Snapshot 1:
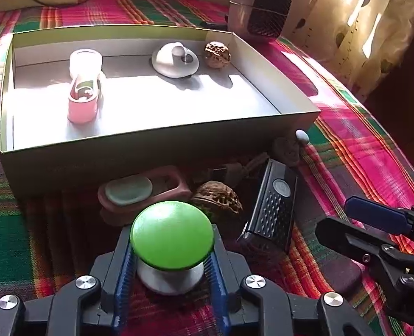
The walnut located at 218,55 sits 25.2 cm from the camera.
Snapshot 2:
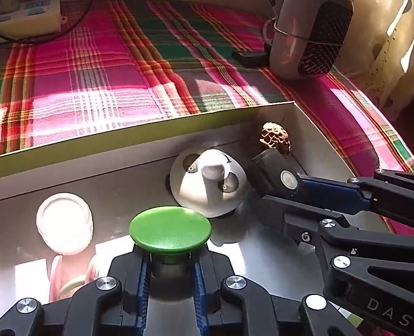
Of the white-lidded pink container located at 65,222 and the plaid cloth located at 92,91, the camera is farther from the plaid cloth.
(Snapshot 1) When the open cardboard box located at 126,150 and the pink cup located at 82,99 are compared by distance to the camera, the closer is the open cardboard box.
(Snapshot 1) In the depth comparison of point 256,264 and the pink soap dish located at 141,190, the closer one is the pink soap dish located at 141,190.
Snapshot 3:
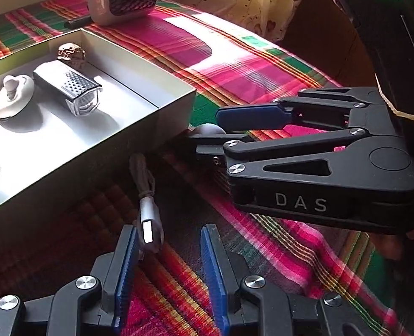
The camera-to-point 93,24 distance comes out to 30.4 cm.
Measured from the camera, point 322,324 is 6.2 cm away.
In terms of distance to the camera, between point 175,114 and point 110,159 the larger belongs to point 175,114.
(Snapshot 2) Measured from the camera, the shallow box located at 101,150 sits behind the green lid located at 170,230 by 3.1 cm.
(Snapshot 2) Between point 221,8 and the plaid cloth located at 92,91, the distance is 35.1 cm.
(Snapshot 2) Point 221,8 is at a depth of 42.1 cm.
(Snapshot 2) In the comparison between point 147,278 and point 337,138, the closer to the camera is point 147,278.
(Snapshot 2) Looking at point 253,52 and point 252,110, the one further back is point 253,52.
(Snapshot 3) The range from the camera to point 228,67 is 27.6 cm.
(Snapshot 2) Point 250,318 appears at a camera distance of 6.3 cm.
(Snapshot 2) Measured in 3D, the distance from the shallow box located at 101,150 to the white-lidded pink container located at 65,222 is 4.3 cm.
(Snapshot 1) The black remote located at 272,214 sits 13.9 cm from the camera.
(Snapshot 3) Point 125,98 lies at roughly 20.1 cm from the camera.
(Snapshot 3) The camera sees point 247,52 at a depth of 32.2 cm.
